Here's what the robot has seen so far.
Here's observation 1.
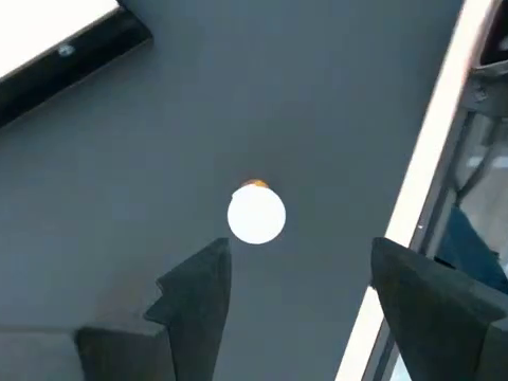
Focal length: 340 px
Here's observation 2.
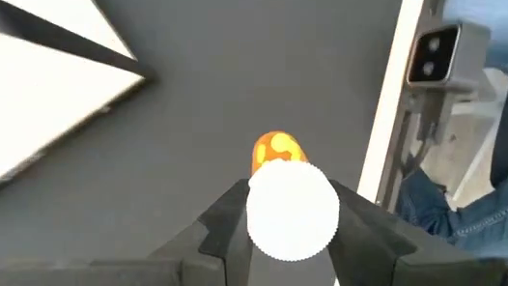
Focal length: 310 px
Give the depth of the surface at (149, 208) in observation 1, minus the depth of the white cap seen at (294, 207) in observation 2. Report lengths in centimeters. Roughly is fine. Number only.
14
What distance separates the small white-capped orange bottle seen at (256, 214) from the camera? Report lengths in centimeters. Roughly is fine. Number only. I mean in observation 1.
16
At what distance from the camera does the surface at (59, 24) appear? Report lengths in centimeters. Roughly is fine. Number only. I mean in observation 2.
18
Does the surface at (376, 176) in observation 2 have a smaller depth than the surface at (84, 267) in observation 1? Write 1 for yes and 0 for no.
0
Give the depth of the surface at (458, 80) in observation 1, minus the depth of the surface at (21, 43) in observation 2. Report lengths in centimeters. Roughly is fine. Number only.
4
